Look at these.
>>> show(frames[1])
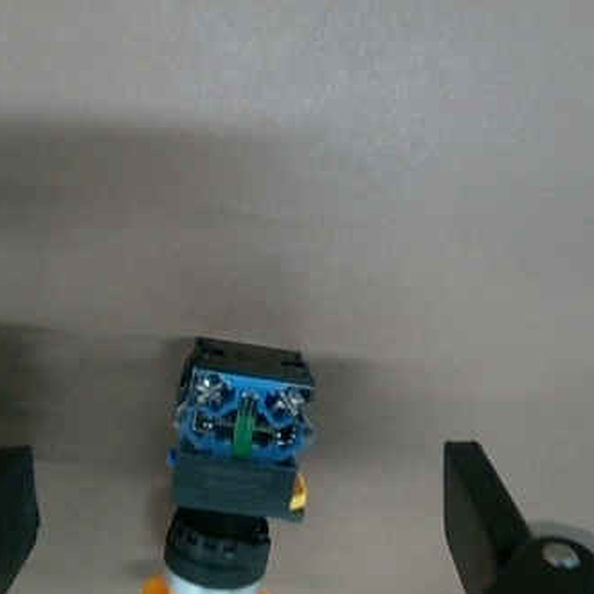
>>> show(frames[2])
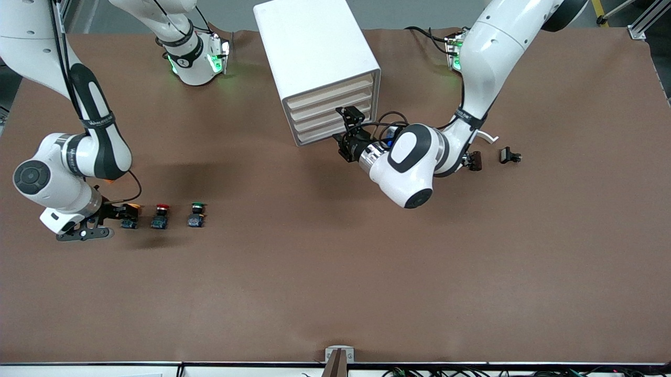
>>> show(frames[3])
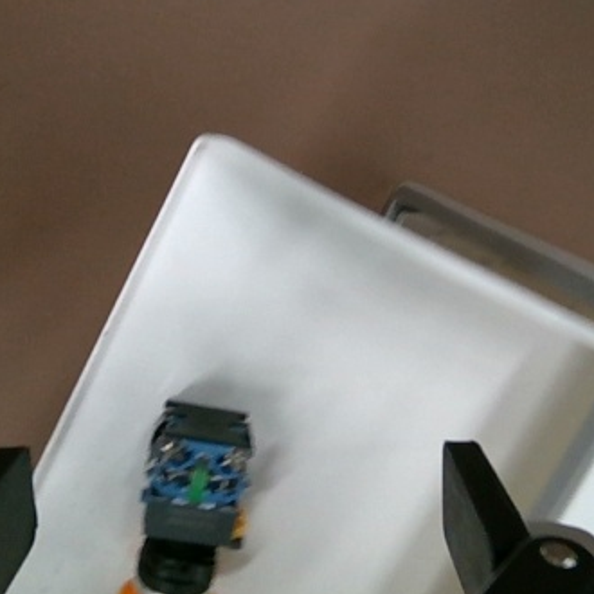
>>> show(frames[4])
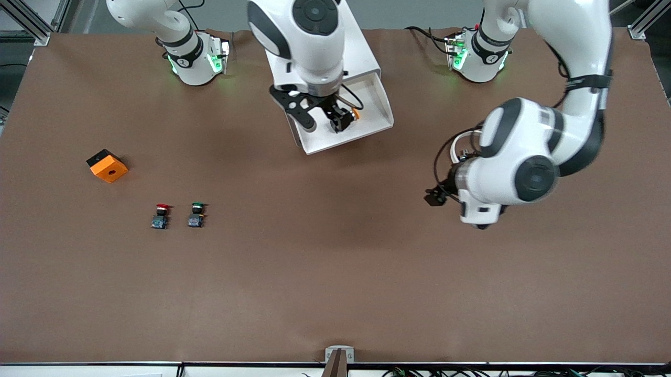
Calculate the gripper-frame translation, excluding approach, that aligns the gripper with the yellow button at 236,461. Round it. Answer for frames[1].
Left 0.00 meters; down 0.01 meters
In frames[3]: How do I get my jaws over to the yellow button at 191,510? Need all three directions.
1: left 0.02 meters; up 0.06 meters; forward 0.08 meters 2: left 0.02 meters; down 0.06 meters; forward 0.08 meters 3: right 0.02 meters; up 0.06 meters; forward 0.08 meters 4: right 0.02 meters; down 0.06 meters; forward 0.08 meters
2
